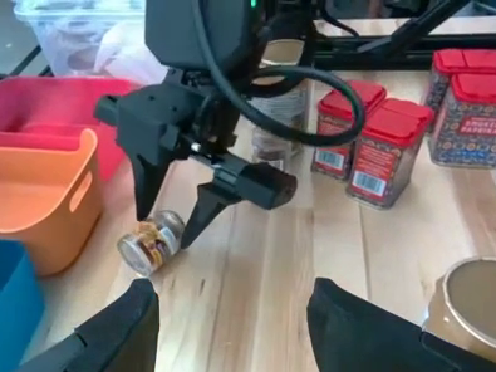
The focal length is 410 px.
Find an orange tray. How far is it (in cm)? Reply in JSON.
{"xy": [13, 194], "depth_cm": 46.5}
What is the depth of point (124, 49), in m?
0.479
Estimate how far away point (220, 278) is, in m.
0.362
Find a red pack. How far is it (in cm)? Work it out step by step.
Pixel: (389, 140)
Endpoints: (368, 202), (406, 100)
Size in the image = √((406 - 368)² + (202 - 100)²) = 109 px
Real size ≈ 9.9 cm
Distance = focal length · real size / size in the image = 410 · 9.9 / 109 = 37.2 cm
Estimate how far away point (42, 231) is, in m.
0.328
